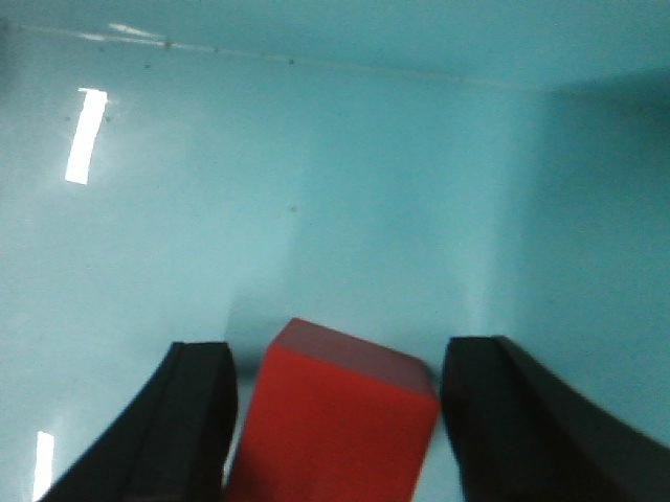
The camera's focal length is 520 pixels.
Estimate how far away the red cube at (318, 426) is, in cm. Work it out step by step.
Actual span ~ 3.6 cm
Edges: (250, 406), (423, 457)
Apparent span = sqrt((423 - 250)**2 + (457 - 406)**2) = 180 px
Distance = focal length * actual span / apparent span = 520 * 3.6 / 180 = 10.4 cm
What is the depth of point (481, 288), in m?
0.140
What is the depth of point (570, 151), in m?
0.139
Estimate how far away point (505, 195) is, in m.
0.140
